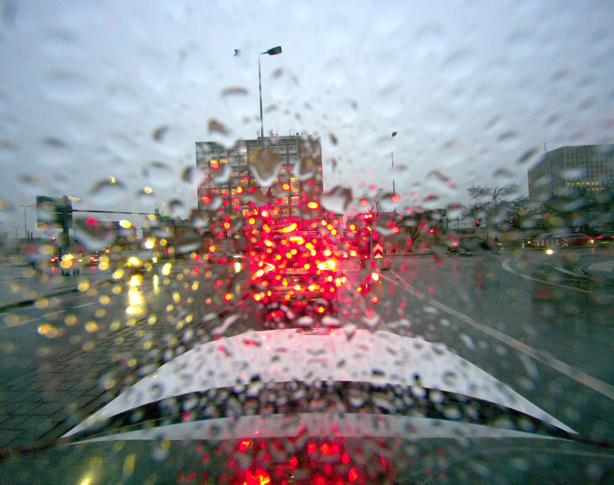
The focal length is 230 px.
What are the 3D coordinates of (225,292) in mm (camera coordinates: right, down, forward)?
(-2500, 1460, 6668)

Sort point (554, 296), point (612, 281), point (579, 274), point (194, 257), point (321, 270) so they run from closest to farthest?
point (321, 270) → point (554, 296) → point (612, 281) → point (579, 274) → point (194, 257)

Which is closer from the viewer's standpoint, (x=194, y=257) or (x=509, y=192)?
(x=194, y=257)

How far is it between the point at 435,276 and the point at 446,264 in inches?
172

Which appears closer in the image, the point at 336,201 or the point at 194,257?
the point at 336,201

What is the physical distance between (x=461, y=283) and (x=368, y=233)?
18.0 ft

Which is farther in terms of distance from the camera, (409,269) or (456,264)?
(456,264)

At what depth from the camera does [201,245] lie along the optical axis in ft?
217

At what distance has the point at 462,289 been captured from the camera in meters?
6.87

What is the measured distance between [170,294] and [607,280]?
14.5 metres

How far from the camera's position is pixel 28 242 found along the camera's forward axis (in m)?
52.3

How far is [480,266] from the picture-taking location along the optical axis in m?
11.9

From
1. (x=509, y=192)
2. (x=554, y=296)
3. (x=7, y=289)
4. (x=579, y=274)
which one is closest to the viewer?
(x=554, y=296)

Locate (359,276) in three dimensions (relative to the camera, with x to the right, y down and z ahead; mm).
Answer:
(2636, 1865, 12451)

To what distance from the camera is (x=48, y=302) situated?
24.2 feet

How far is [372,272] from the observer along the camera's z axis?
1237 centimetres

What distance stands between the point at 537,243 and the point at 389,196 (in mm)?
18444

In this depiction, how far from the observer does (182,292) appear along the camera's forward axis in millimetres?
7645

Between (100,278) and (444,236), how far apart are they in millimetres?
59830

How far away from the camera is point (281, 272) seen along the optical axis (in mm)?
4814

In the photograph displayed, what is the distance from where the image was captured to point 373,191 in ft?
50.3

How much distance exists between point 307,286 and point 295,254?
27.6 inches

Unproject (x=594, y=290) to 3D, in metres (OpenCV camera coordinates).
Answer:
(7.69, 1.33, 6.25)
